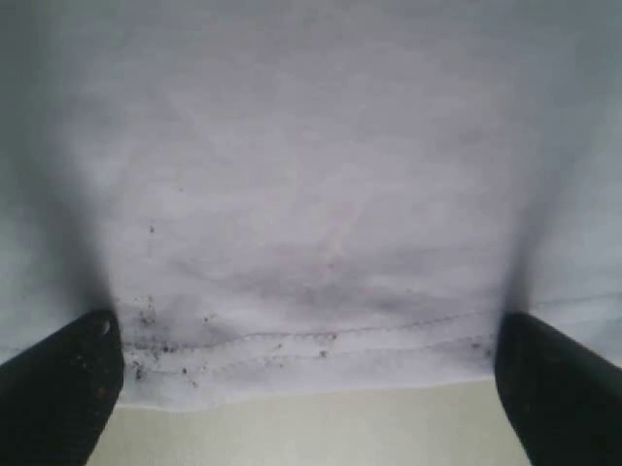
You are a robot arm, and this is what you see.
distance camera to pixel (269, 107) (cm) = 10.4
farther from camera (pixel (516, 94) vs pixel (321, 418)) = pixel (321, 418)
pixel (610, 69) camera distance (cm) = 10.3
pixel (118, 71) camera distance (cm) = 10.1
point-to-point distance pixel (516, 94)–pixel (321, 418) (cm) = 9.5
